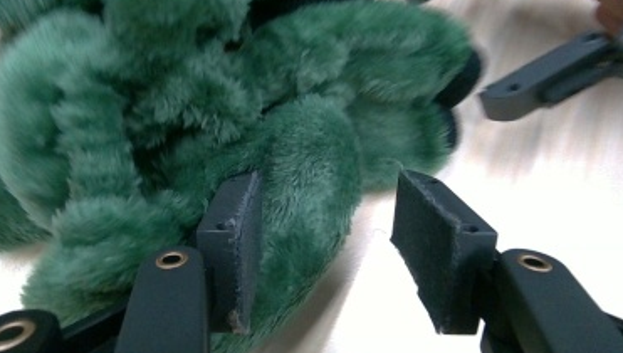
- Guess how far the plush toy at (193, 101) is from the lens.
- 8.5 cm.
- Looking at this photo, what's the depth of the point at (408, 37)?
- 10.0 cm.
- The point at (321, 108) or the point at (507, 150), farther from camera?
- The point at (507, 150).
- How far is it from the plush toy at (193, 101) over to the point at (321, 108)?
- 3.3 cm.
